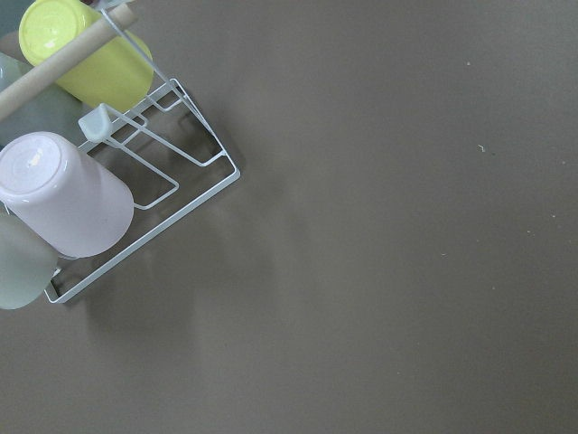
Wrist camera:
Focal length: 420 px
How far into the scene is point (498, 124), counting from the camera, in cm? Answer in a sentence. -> Point (498, 124) has a depth from the camera of 38.7 centimetres.
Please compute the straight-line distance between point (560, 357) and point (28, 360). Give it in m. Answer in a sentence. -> The vector from point (560, 357) to point (28, 360) has a length of 0.491 metres.
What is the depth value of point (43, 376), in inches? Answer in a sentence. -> From the lens, point (43, 376) is about 16.3 inches away.
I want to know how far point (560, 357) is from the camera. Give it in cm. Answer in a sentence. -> The z-distance from the camera to point (560, 357) is 34.1 centimetres.
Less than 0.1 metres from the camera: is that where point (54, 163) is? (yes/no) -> no
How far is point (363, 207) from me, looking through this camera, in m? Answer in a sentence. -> The range from the camera to point (363, 207) is 0.394 metres.
